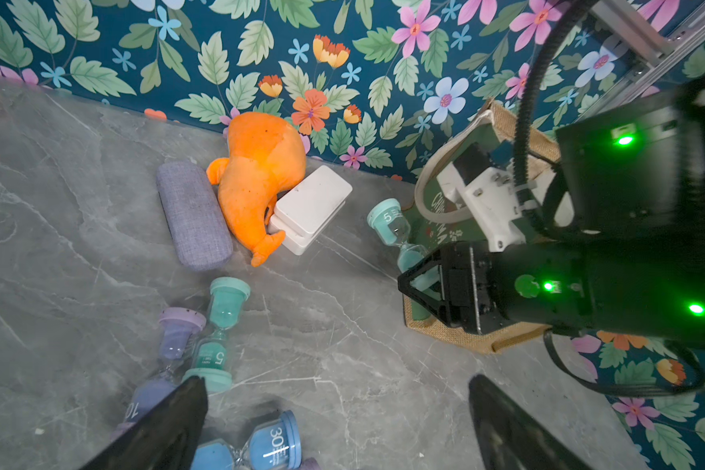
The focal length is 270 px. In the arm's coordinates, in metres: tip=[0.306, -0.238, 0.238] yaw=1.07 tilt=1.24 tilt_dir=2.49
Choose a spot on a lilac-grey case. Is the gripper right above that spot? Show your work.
Lilac-grey case: at (193, 216)
Going straight down, the gripper lands at: (244, 451)
Offset right in the picture ≈ -0.113 m
Offset up in the picture ≈ 0.204 m
Picture right, in the arm's axes = (cos(yaw), sin(yaw)) = (cos(1.07), sin(1.07)) = (0.480, 0.877)
Picture up, in the arm's axes = (-sin(yaw), cos(yaw)) = (-0.877, 0.480)
Move = offset right × picture right + offset up × picture up = -0.113 × (0.480, 0.877) + 0.204 × (-0.877, 0.480) = (-0.233, -0.001) m
New position = tip + move = (0.306, -0.238) + (-0.233, -0.001) = (0.073, -0.239) m
Distance to move = √((-0.233)² + (-0.001)²) = 0.233 m
Lined up (within 0.02 m)? 0.233 ≥ 0.02, so no
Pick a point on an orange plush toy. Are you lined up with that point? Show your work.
Orange plush toy: at (257, 178)
Going straight down, the gripper lands at: (244, 451)
Offset right in the picture ≈ -0.056 m, ignoring height (the point only appears right of the landing spot because of the viewpoint)
Offset up in the picture ≈ 0.269 m
Picture right, in the arm's axes = (cos(yaw), sin(yaw)) = (cos(1.07), sin(1.07)) = (0.480, 0.877)
Picture up, in the arm's axes = (-sin(yaw), cos(yaw)) = (-0.877, 0.480)
Move = offset right × picture right + offset up × picture up = -0.056 × (0.480, 0.877) + 0.269 × (-0.877, 0.480) = (-0.263, 0.080) m
New position = tip + move = (0.306, -0.238) + (-0.263, 0.080) = (0.043, -0.158) m
Distance to move = √((-0.263)² + 0.080²) = 0.275 m
Lined up (within 0.02 m)? 0.275 ≥ 0.02, so no
